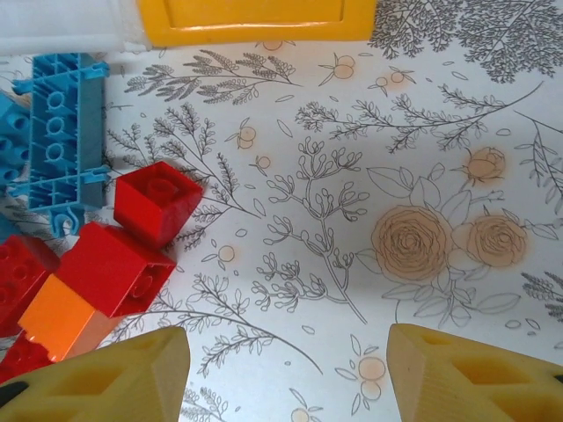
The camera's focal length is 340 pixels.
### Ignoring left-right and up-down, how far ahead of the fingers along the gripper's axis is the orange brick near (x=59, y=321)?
2.2 inches

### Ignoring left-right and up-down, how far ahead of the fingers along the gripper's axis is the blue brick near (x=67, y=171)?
4.5 inches

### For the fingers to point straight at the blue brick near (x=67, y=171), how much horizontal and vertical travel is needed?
4.8 inches left, then 0.4 inches up

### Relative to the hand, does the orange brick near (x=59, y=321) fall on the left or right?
left

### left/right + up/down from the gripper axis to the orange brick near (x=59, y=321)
4.2 inches left, then 1.7 inches down

